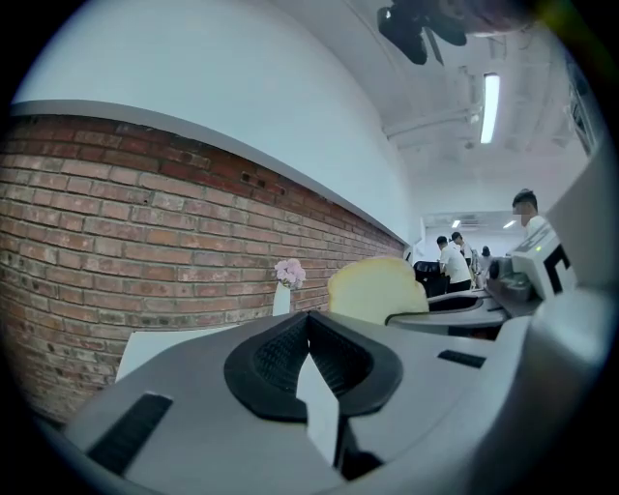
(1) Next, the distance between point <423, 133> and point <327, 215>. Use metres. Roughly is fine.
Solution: ~2.43 metres
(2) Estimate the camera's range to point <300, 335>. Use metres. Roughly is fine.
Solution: Point <300, 335> sits about 0.09 metres away.
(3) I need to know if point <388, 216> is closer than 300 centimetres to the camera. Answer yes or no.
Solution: Yes.
